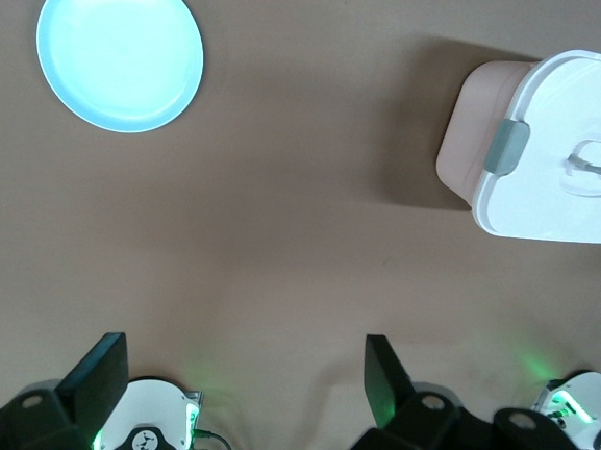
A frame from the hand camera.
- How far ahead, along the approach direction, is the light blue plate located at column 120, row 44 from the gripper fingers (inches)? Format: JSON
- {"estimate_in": 13.1}
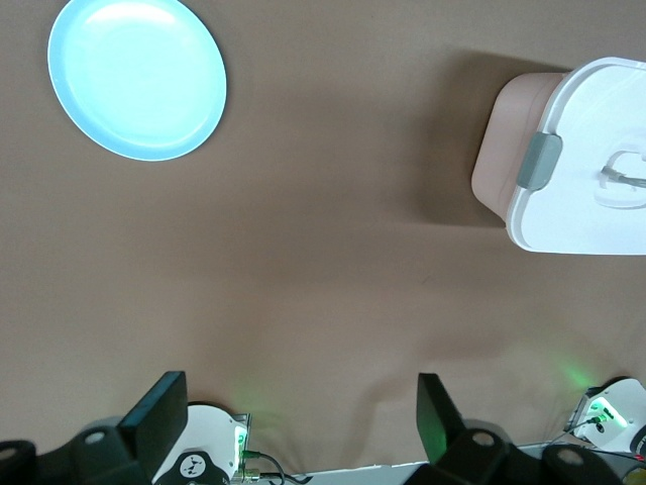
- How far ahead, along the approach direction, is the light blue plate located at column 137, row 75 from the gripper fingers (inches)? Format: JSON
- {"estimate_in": 12.0}
